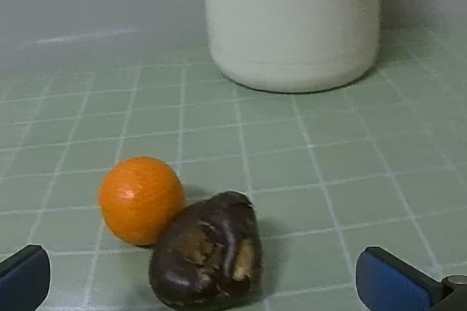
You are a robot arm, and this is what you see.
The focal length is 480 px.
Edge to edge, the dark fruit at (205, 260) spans 1.7 inches.
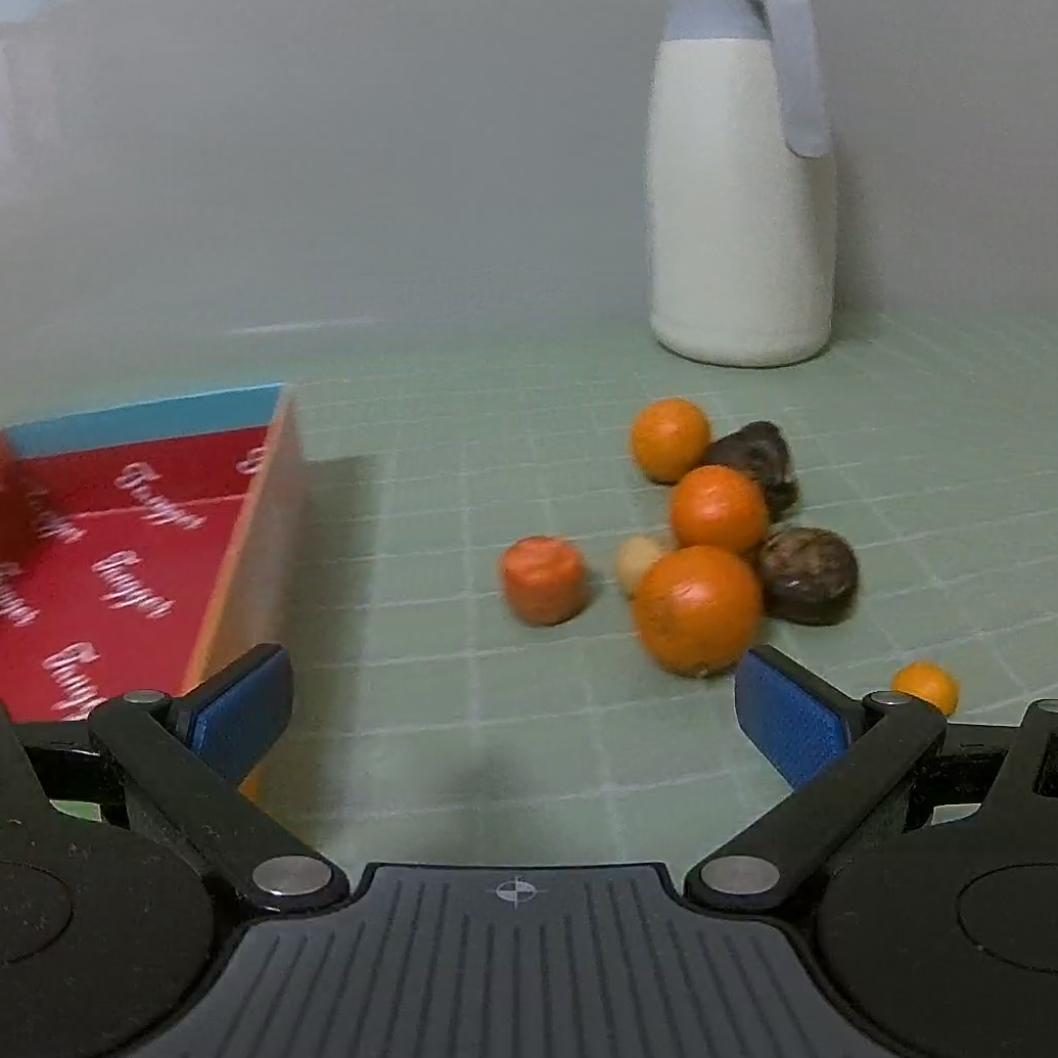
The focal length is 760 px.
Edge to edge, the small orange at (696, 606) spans 1.6 inches.
